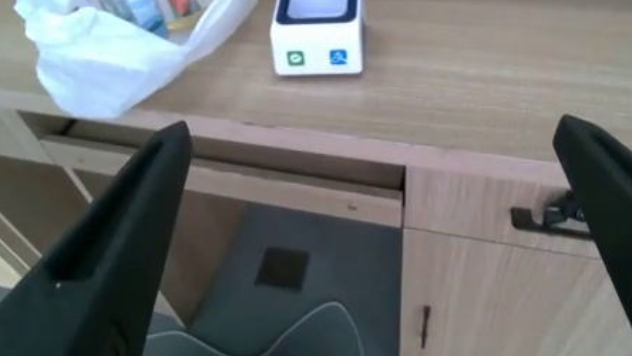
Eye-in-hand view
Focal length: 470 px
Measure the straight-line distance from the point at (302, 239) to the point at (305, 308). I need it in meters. Roughly 0.187m.
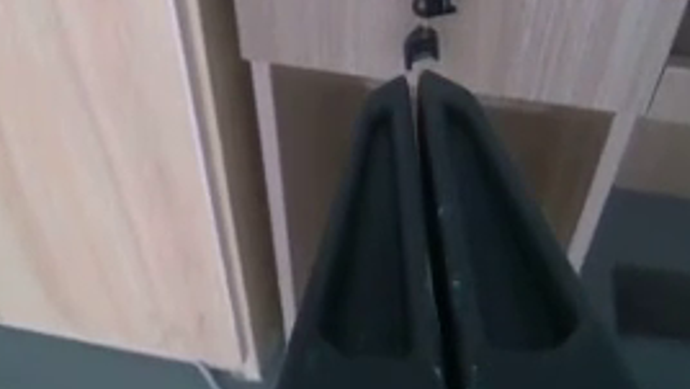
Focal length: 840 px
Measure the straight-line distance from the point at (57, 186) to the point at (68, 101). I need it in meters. Roughly 0.119m.
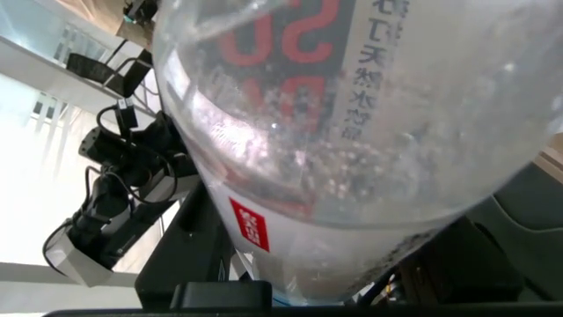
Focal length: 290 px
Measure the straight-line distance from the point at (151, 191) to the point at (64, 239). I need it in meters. Roughly 0.187m.
